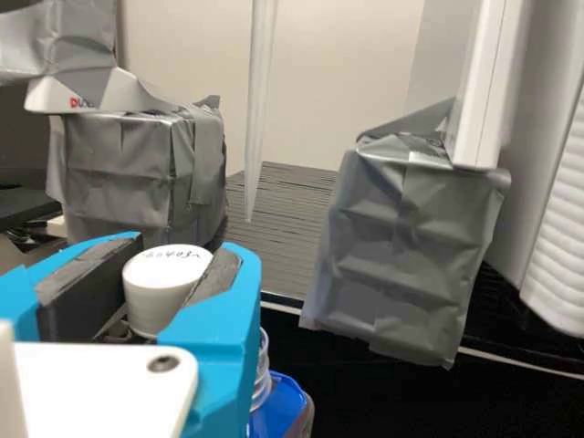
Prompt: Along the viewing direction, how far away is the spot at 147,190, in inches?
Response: roughly 11.1 in

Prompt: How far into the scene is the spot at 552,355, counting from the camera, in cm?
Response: roughly 25.3 cm

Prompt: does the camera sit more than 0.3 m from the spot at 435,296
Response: nope

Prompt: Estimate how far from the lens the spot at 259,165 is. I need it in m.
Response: roughly 0.236 m

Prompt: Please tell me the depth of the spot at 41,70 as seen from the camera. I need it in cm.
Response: roughly 26.0 cm

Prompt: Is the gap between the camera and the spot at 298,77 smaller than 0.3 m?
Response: nope

